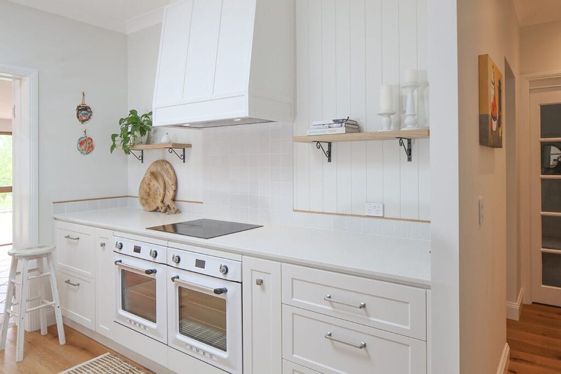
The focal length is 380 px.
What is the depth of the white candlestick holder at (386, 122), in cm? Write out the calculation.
Edges: (385, 112), (385, 131)
Physical size ≈ 9.7 cm
Apparent size = 131 - 112 = 19 px
Depth = focal length * physical size / apparent size = 380 * 9.7 / 19 = 194.0 cm
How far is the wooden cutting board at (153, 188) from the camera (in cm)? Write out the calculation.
Edges: (151, 171), (151, 211)
Physical size ≈ 36.0 cm
Apparent size = 211 - 171 = 40 px
Depth = focal length * physical size / apparent size = 380 * 36.0 / 40 = 342.0 cm
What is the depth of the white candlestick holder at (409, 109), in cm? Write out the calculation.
Edges: (410, 82), (410, 129)
Physical size ≈ 23.8 cm
Apparent size = 129 - 82 = 47 px
Depth = focal length * physical size / apparent size = 380 * 23.8 / 47 = 192.4 cm
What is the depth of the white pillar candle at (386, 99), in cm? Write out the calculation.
Edges: (387, 84), (386, 114)
Physical size ≈ 16.1 cm
Apparent size = sqrt((387 - 386)^2 + (114 - 84)^2) = 30 px
Depth = focal length * physical size / apparent size = 380 * 16.1 / 30 = 203.9 cm
